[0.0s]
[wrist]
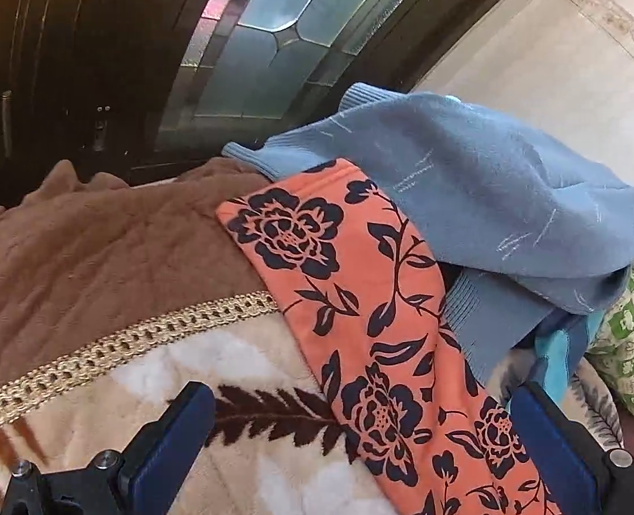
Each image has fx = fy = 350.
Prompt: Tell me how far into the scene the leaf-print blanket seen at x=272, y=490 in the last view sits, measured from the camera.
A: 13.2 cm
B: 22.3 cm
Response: A

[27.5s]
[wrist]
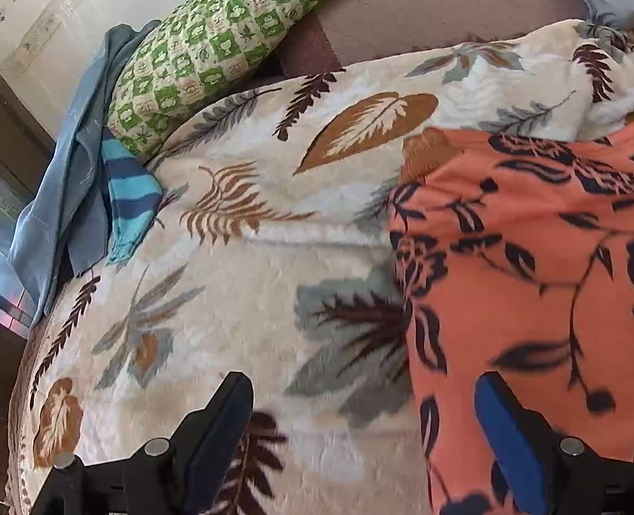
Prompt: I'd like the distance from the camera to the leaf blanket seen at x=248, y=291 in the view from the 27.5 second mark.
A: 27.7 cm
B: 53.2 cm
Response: A

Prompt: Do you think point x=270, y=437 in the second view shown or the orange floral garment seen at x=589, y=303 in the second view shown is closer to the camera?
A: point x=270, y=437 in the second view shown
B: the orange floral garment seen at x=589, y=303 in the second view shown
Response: B

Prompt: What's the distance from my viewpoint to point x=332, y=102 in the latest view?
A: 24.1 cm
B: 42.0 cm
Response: B

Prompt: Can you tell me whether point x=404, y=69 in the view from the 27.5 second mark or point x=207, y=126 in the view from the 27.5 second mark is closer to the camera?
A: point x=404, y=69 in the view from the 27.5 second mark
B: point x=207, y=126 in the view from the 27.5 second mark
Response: A

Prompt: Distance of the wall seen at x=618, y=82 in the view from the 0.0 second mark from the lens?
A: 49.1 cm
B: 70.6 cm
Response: A

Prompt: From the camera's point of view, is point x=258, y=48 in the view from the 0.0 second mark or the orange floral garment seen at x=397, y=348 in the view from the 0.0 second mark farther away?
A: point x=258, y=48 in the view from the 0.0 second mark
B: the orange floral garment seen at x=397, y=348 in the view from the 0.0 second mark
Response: A

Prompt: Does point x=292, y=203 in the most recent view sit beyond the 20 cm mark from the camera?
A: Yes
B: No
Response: A

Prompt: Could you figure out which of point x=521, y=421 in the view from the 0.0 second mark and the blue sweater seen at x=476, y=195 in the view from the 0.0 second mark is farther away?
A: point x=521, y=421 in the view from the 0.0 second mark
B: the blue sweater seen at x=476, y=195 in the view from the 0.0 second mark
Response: B

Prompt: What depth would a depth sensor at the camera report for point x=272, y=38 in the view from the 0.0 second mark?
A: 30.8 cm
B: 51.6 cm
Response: B

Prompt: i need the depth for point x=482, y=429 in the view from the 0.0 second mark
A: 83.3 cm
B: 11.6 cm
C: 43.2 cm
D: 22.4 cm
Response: D

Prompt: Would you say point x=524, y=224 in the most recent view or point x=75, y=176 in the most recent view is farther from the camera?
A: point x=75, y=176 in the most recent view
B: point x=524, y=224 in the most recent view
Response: A

